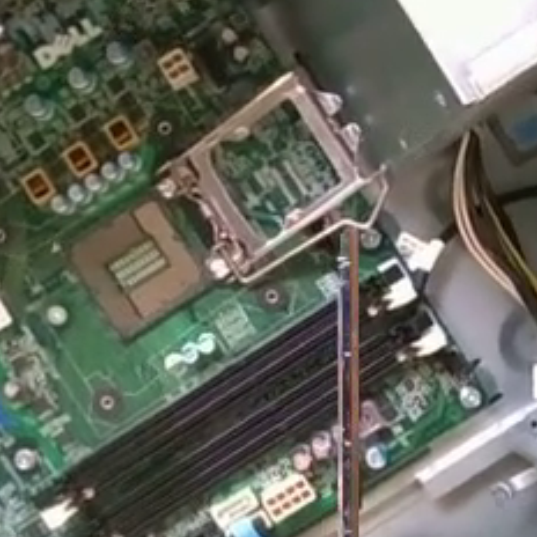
Would the square processor socket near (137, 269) need to be nudged right or left to be horizontally centred in the image?
(a) right
(b) left
Answer:
(a) right
Is the square processor socket narrow enough to fit between fingers that open to 7 cm?
(a) Yes
(b) No
Answer:
(a) Yes
